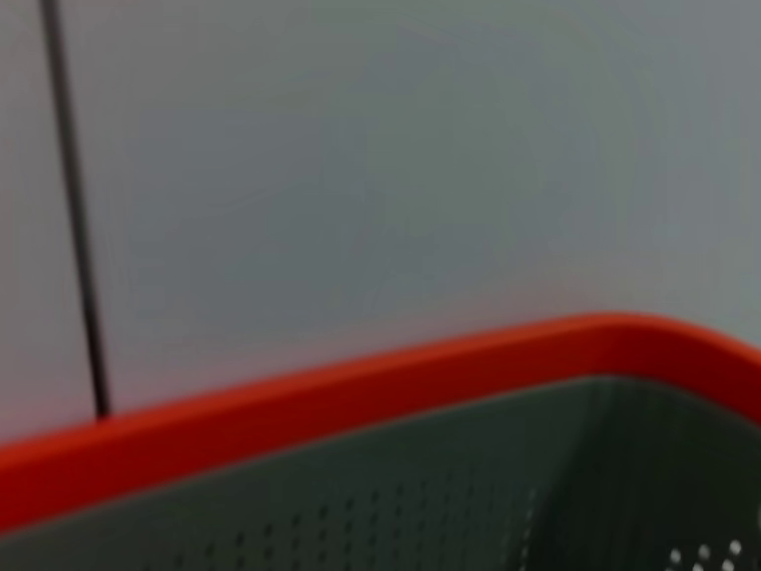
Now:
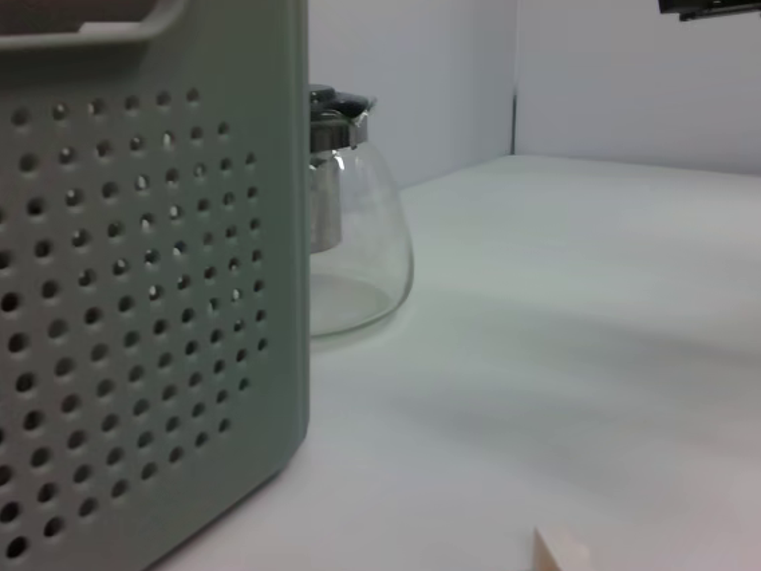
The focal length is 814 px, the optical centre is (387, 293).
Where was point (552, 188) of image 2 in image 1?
out of view
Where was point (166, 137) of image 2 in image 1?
out of view
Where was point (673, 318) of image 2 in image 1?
out of view
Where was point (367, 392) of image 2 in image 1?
out of view
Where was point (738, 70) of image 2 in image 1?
out of view
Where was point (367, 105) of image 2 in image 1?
out of view
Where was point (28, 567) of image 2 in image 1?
out of view
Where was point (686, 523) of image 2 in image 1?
out of view
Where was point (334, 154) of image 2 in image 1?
out of view
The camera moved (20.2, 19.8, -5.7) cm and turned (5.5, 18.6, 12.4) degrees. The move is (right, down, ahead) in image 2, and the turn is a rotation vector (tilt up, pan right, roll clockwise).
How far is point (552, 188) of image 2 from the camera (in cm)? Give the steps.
In image 1: out of view, so can't triangulate
Depth ≈ 76.4 cm
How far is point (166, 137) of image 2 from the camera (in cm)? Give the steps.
In image 1: out of view, so can't triangulate
Depth ≈ 22.2 cm
